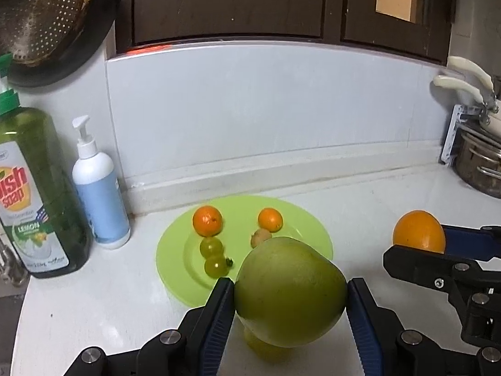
Which direction, left or right, in the image should the large green apple at x=289, y=292 be carried to place it onto the dish soap bottle at x=93, y=173?
Answer: left
Suppose the image is mirrored top-to-bottom; is the dish soap bottle at x=93, y=173 then positioned lower in it than the large green apple at x=289, y=292?
Answer: yes
If the box drawn around the dish soap bottle at x=93, y=173 is expanded until it covers the large green apple at x=289, y=292 too, which vertical edge of the box stays where it was, the left or right one?
Answer: left
